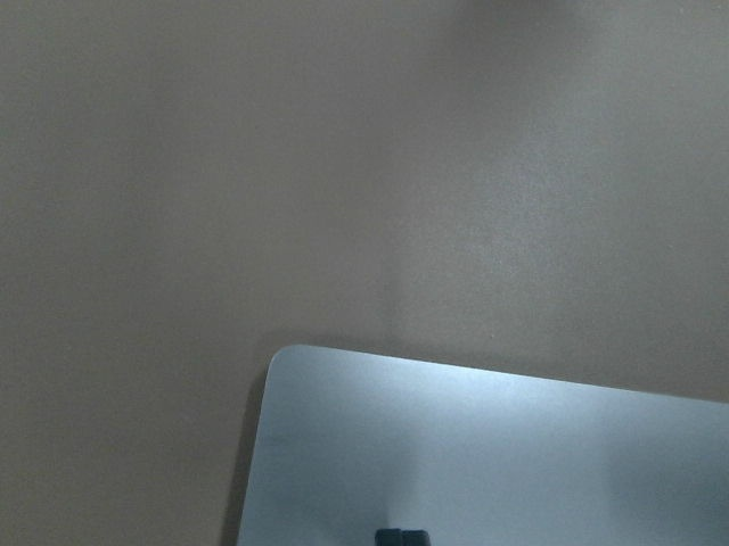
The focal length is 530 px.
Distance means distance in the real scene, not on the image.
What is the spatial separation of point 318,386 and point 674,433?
141mm

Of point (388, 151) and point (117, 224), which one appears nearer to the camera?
point (117, 224)

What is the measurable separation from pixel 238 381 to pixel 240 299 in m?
0.032

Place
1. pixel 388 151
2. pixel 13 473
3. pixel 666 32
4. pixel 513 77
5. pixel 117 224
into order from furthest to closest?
1. pixel 666 32
2. pixel 513 77
3. pixel 388 151
4. pixel 117 224
5. pixel 13 473

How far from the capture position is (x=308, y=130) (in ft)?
0.775

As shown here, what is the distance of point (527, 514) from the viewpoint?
19.0cm

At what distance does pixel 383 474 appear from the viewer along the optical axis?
0.615 ft

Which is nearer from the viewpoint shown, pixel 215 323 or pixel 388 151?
pixel 215 323

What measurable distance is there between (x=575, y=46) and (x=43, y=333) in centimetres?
27.9

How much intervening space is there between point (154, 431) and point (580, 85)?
0.821 feet

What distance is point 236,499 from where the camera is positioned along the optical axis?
0.185 metres

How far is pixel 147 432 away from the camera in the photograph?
18.9 centimetres

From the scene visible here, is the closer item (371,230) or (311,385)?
(311,385)

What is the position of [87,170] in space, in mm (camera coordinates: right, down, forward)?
(-113, -43, 216)

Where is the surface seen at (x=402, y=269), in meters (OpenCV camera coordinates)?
(0.016, -0.003, 0.222)

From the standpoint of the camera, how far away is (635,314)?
0.230 m

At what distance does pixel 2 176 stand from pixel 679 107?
1.034ft

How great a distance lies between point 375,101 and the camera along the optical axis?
0.246 metres

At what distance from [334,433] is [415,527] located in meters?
0.042

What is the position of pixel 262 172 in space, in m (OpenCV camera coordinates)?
(-0.044, -0.044, 0.227)

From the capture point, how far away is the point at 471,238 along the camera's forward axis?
0.231 meters

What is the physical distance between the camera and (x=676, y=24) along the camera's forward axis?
0.951 ft

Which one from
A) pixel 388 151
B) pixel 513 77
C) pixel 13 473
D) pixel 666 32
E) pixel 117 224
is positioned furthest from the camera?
pixel 666 32
